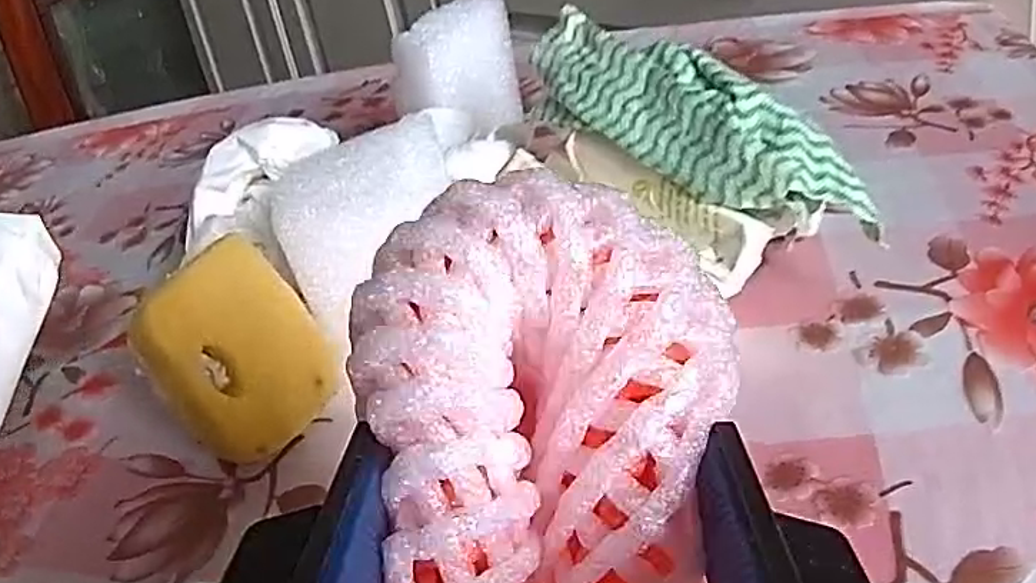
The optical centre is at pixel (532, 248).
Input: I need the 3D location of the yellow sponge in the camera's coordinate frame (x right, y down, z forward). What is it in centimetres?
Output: (-10.1, 3.6, 27.3)
